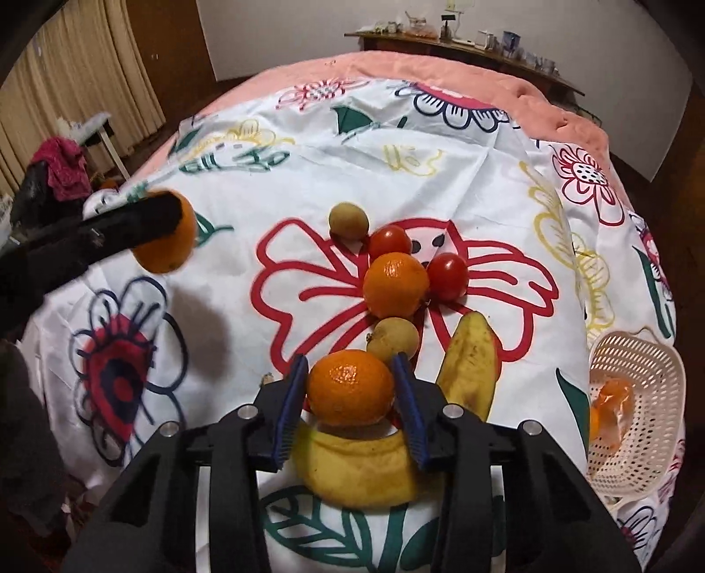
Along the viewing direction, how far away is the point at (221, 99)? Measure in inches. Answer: 35.1in from the camera.
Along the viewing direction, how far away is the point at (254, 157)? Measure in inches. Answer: 9.7in from the camera.
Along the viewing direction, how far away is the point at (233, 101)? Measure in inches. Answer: 31.4in from the camera.
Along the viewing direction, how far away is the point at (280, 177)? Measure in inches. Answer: 8.8in from the camera.
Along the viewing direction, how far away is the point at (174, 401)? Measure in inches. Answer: 4.5in from the camera.
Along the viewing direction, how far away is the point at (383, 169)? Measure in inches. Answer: 9.0in from the camera.
